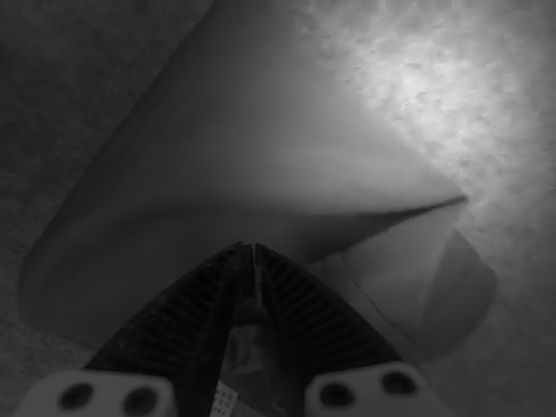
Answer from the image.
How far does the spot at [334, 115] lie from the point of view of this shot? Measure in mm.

149

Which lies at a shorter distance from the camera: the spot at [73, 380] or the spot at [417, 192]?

spot at [73, 380]

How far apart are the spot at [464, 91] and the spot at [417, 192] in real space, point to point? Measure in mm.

43

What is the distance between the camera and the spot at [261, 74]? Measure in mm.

143

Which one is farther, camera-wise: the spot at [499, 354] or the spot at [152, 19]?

spot at [499, 354]

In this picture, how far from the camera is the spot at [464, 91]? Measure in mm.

155

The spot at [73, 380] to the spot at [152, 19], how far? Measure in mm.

120

